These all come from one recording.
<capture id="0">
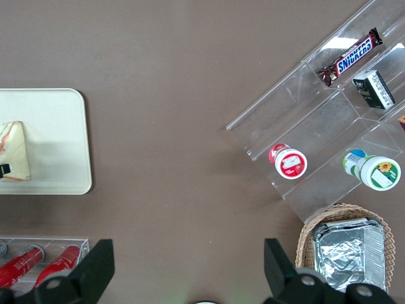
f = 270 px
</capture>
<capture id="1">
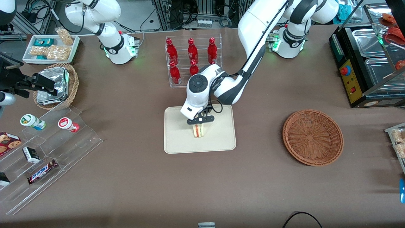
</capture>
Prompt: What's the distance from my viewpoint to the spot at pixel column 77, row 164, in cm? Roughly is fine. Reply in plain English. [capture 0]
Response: From where the picture was taken, the spot at pixel column 77, row 164 is about 65cm away.

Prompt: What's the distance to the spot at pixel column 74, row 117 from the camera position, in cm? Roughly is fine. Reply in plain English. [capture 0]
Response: From where the picture was taken, the spot at pixel column 74, row 117 is about 62cm away.

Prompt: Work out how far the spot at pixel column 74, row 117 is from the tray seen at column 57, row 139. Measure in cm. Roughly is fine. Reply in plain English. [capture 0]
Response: The 3D distance between the spot at pixel column 74, row 117 and the tray seen at column 57, row 139 comes to 7cm.

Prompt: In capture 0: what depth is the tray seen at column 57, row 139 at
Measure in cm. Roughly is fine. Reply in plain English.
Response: The range from the camera to the tray seen at column 57, row 139 is 64cm.

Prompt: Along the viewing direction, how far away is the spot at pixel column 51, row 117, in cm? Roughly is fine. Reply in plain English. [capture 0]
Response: The distance between the lens and the spot at pixel column 51, row 117 is 63cm.

